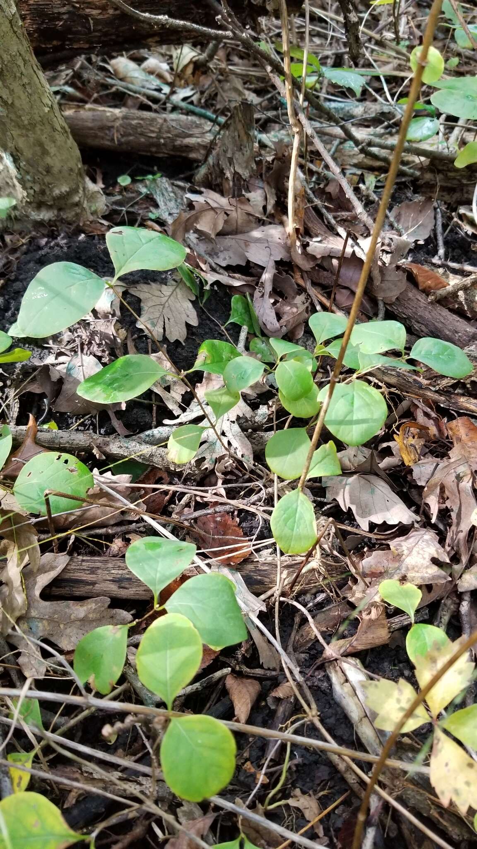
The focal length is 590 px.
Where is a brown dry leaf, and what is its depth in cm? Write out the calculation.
Position in the image: (57, 616)
Edge pixels: (18, 661), (101, 596)
Size in the image = sqrt((101 - 18)**2 + (661 - 596)**2) = 105 px
Real size ~ 7.8 cm
Distance = focal length * real size / size in the image = 590 * 7.8 / 105 = 43.8 cm
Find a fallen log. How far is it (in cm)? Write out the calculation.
Position in the image: (141, 131)
Edge pixels: (66, 122), (212, 139)
Size in the image = sqrt((212 - 66)**2 + (139 - 122)**2) = 147 px
Real size ~ 19.1 cm
Distance = focal length * real size / size in the image = 590 * 19.1 / 147 = 76.7 cm
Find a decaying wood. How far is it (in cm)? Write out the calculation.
Position in the image: (131, 588)
Edge pixels: (45, 590), (320, 575)
Size in the image = sqrt((320 - 45)**2 + (590 - 575)**2) = 275 px
Real size ~ 21.2 cm
Distance = focal length * real size / size in the image = 590 * 21.2 / 275 = 45.5 cm
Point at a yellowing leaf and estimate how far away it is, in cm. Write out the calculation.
Position in the image: (446, 679)
Edge pixels: (433, 716), (461, 637)
Size in the image = sqrt((461 - 433)**2 + (716 - 637)**2) = 84 px
Real size ~ 4.6 cm
Distance = focal length * real size / size in the image = 590 * 4.6 / 84 = 32.3 cm
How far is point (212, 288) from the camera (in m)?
0.636
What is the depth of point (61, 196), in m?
0.645
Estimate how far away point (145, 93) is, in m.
0.880
